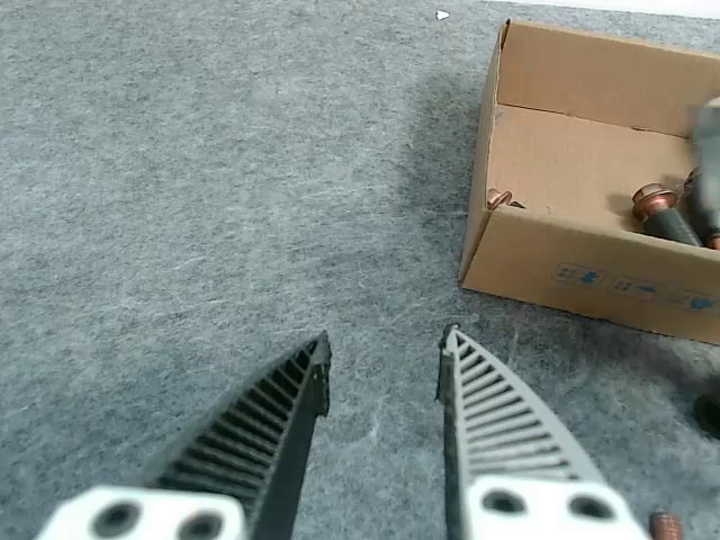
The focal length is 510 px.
- Am I right that the point at [695, 158] is closer to the camera than the box at pixel [586, 263], or not? Reply YES or NO.
- NO
- What's the length of the vector from the box at pixel [586, 263] to the point at [447, 241]? Tell me briefly.
- ~6.8 cm
- How far is the point at [235, 226] from me, looking through this camera? Answer in a sentence.
- Its depth is about 24.5 cm.
- How much further from the camera does the point at [619, 150] appear to be than the point at [52, 314]? Tell me briefly.
- 7.6 cm more distance.
- what is distance of the point at [164, 252] to the camera
Answer in a sentence.
- The camera is 23.4 cm from the point at [164, 252].
- Report the depth value at the point at [447, 241]. Tell me briefly.
- Depth: 24.7 cm.
- What's the depth of the point at [493, 150] in this frame? Answer in a sentence.
- It's roughly 28.3 cm from the lens.
